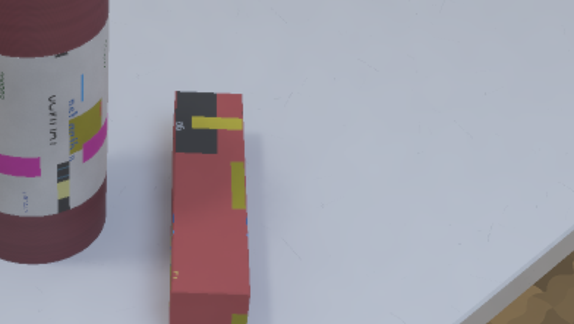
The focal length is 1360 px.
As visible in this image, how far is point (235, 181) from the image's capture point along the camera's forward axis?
82.5 centimetres

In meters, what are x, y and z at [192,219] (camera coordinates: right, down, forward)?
(-0.055, 0.033, 0.797)

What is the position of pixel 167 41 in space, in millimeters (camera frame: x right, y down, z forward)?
(-87, -87, 986)

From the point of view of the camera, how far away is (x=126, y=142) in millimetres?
898

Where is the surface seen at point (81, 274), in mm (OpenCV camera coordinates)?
(-123, 67, 805)

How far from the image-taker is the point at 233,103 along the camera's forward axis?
0.881m

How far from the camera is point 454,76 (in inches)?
38.87

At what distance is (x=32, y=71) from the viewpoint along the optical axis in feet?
2.336

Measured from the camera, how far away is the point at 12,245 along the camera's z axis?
0.798 meters

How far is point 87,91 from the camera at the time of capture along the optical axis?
74.2 centimetres

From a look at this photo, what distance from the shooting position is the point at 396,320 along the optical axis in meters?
0.804

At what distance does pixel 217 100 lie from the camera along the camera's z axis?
0.881 m
